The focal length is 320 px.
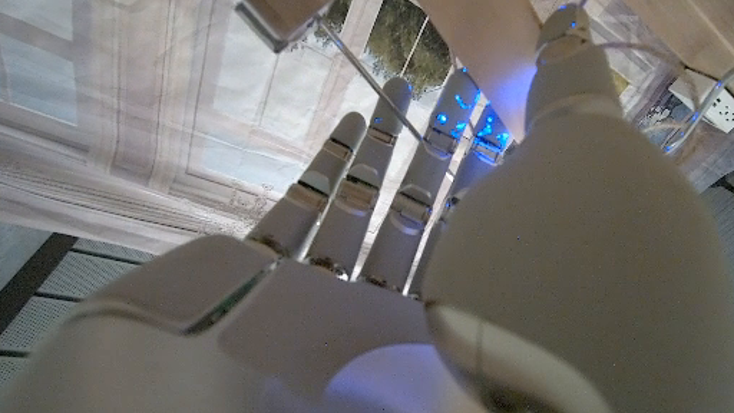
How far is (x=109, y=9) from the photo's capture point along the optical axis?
49.9cm

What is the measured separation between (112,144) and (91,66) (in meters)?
0.124

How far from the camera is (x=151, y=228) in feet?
2.369

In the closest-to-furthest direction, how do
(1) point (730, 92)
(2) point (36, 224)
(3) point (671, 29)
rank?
(3) point (671, 29) < (1) point (730, 92) < (2) point (36, 224)

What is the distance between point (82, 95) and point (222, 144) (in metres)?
0.207

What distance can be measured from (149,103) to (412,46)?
0.448 metres

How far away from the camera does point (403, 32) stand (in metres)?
0.517

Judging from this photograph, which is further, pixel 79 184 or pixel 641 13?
pixel 79 184

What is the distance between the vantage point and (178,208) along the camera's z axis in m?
0.697

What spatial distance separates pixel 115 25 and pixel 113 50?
3.7cm

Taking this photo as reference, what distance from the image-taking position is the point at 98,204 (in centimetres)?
68.4

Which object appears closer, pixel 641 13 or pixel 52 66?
pixel 641 13

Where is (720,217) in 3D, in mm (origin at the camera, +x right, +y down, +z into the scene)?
(1766, 50, 1398)

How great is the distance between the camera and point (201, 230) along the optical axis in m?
0.731

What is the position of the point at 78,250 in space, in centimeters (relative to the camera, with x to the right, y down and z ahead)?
(-115.2, 16.4, 143.4)

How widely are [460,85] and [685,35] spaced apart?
59.5 centimetres

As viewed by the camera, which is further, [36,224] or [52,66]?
[36,224]

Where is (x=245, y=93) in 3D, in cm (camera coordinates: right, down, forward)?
(-20.1, -17.7, 57.0)

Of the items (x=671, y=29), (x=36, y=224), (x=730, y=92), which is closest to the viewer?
(x=671, y=29)

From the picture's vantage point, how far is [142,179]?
2.158 ft

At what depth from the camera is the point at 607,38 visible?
0.540m

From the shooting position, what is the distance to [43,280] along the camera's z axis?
1.315 meters

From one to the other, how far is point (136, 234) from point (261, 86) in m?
0.420
